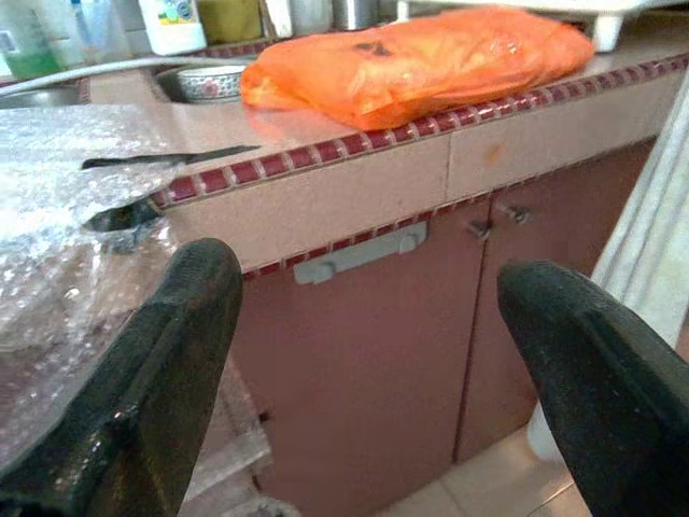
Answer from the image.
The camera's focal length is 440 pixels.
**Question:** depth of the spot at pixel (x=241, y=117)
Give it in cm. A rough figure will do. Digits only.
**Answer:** 37

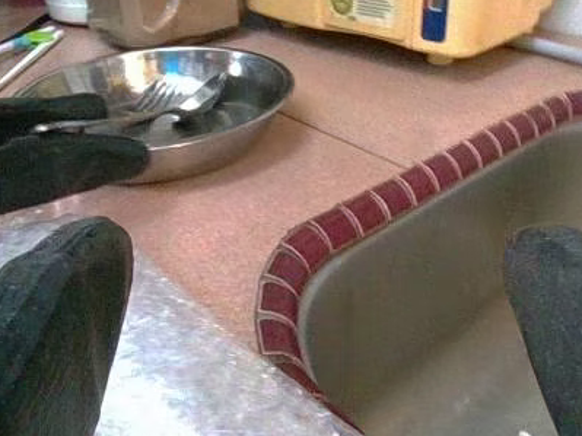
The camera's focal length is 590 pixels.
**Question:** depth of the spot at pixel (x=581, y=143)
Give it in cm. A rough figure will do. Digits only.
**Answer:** 36

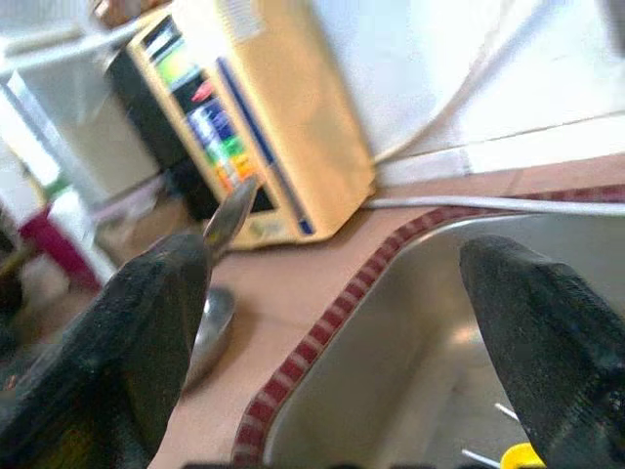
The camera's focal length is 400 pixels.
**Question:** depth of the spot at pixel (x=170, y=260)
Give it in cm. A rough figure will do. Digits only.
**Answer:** 8

